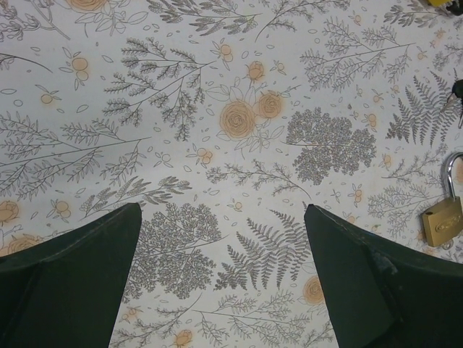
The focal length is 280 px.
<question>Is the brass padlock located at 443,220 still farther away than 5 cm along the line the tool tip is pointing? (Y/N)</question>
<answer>Y</answer>
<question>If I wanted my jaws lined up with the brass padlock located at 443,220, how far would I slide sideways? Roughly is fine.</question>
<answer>Right by 30 cm</answer>
